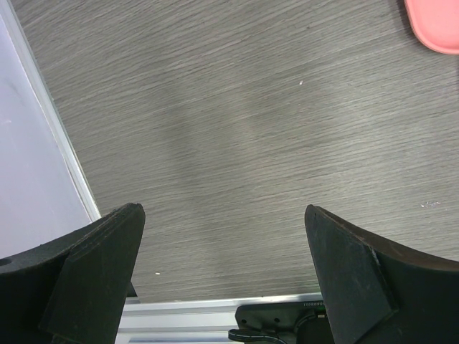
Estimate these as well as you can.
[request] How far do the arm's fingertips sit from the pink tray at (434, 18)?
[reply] About 20.9cm from the pink tray at (434, 18).
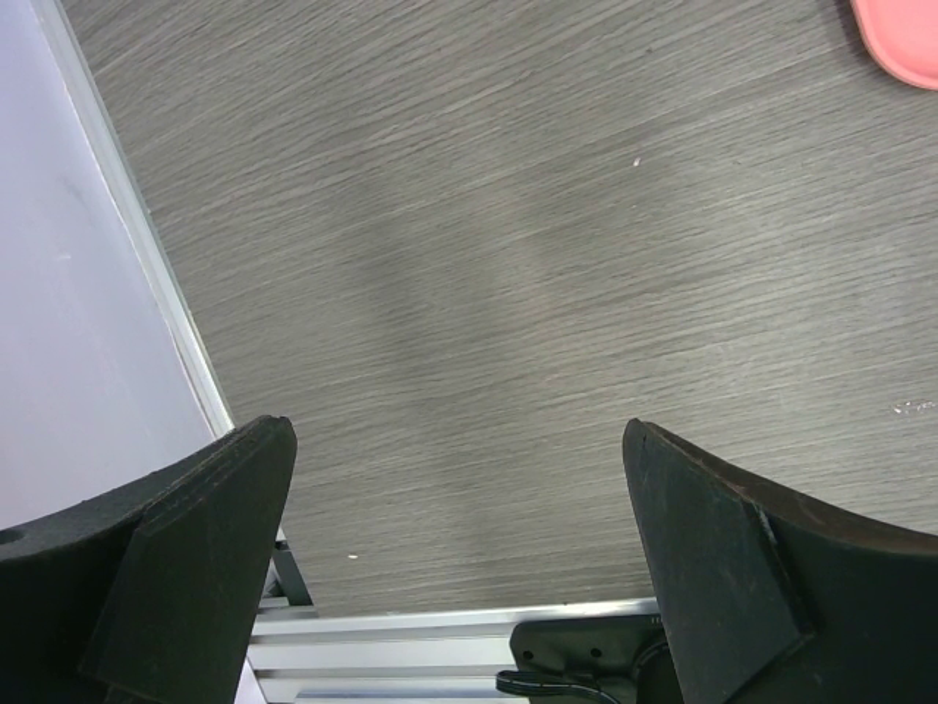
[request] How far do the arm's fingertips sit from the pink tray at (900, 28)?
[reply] About 21.4cm from the pink tray at (900, 28).
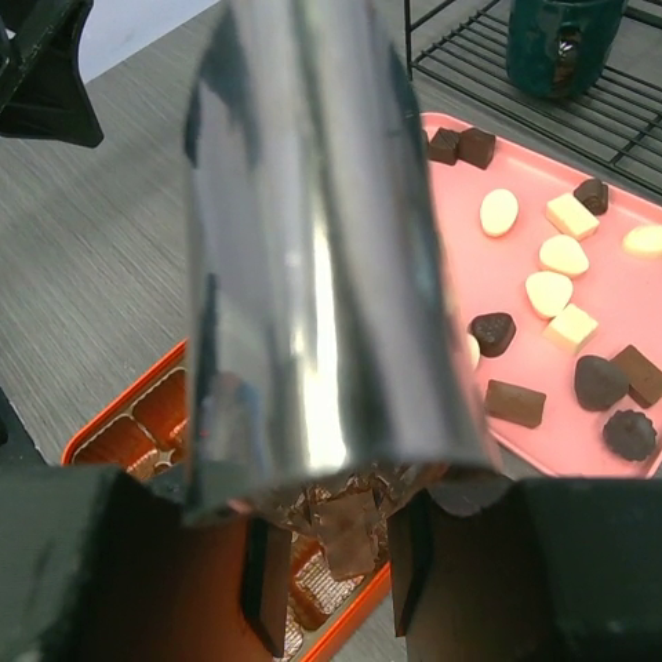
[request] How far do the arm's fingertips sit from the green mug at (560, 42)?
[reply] About 37.1cm from the green mug at (560, 42).
